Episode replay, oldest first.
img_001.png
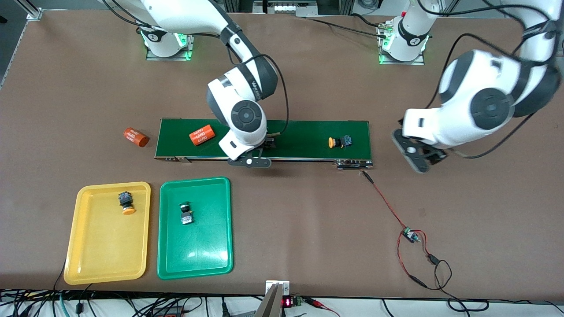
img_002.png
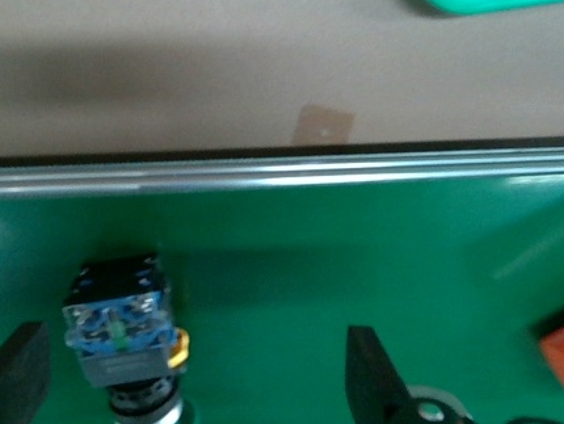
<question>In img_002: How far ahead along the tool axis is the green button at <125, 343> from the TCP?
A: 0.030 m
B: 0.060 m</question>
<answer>A</answer>
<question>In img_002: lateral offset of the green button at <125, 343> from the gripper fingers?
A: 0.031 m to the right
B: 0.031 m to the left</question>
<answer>B</answer>
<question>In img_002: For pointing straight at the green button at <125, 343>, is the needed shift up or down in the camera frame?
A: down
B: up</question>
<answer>A</answer>
